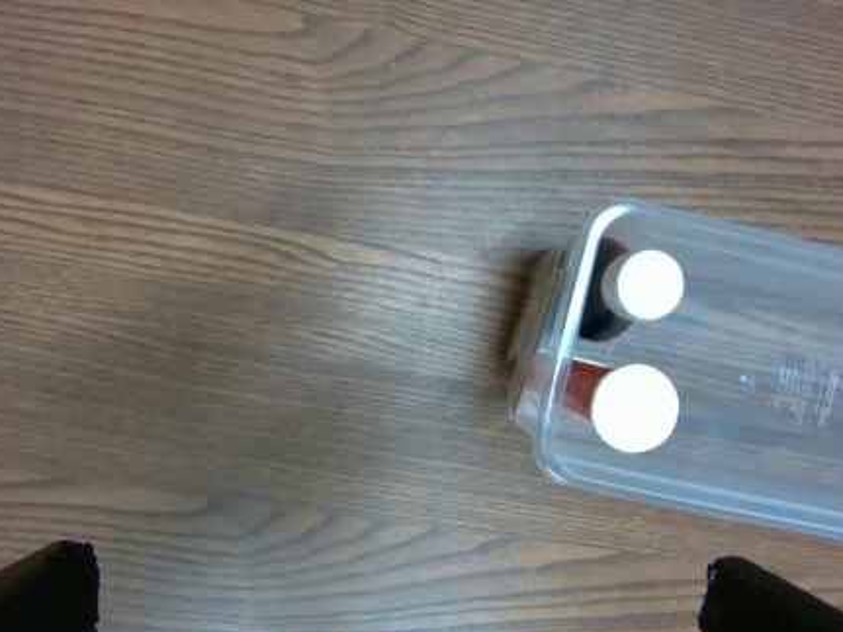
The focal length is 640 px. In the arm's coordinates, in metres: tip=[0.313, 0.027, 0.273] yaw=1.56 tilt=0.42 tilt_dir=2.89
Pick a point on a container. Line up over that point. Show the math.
Container: at (836, 355)
Where the gripper would land: (345, 389)
Offset right in the picture ~ 0.312 m
Offset up in the picture ~ 0.021 m
Picture right, in the arm's axes = (cos(yaw), sin(yaw)) = (cos(1.56), sin(1.56)) = (0.011, 1.000)
Picture up, in the arm's axes = (-sin(yaw), cos(yaw)) = (-1.000, 0.011)
Move = offset right * picture right + offset up * picture up = 0.312 * (0.011, 1.000) + 0.021 * (-1.000, 0.011) = (-0.018, 0.312) m
Target = tip + move = (0.313, 0.027) + (-0.018, 0.312) = (0.295, 0.339) m
Distance to move = sqrt((-0.018)**2 + 0.312**2) = 0.313 m
Lined up before moving (within 0.02 m)? 0.313 >= 0.02, so no
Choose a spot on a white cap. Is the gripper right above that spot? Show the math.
White cap: at (636, 394)
Where the gripper would land: (345, 389)
Offset right in the picture ~ 0.109 m
Offset up in the picture ~ 0.012 m
Picture right, in the arm's axes = (cos(yaw), sin(yaw)) = (cos(1.56), sin(1.56)) = (0.011, 1.000)
Picture up, in the arm's axes = (-sin(yaw), cos(yaw)) = (-1.000, 0.011)
Move = offset right * picture right + offset up * picture up = 0.109 * (0.011, 1.000) + 0.012 * (-1.000, 0.011) = (-0.011, 0.109) m
Target = tip + move = (0.313, 0.027) + (-0.011, 0.109) = (0.302, 0.136) m
Distance to move = sqrt((-0.011)**2 + 0.109**2) = 0.110 m
Lined up (within 0.02 m)? 0.110 >= 0.02, so no
